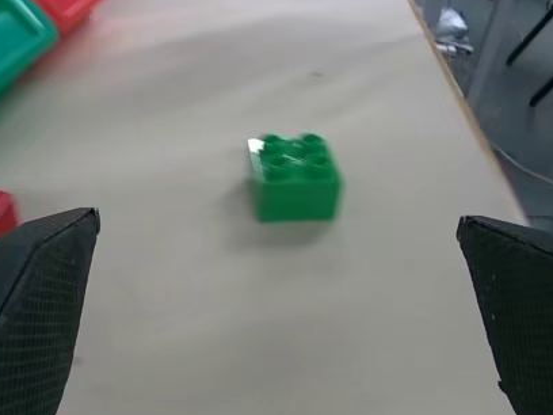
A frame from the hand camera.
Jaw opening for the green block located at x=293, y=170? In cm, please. 3.4 centimeters wide.
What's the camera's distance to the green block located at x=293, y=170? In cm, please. 20.8 centimeters from the camera.
